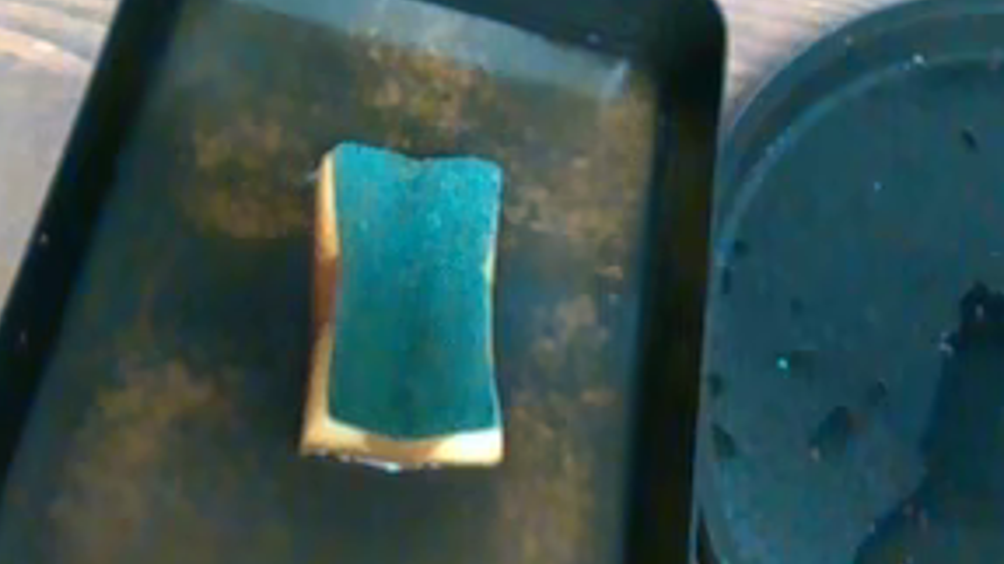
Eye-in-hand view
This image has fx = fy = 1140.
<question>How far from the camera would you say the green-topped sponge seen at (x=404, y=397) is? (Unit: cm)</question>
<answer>Maybe 30.8 centimeters.</answer>
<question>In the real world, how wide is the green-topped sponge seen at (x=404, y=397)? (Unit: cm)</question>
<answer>It's about 4.9 centimeters across.</answer>
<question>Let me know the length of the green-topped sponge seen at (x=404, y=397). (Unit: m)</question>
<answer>Somewhere around 0.091 meters.</answer>
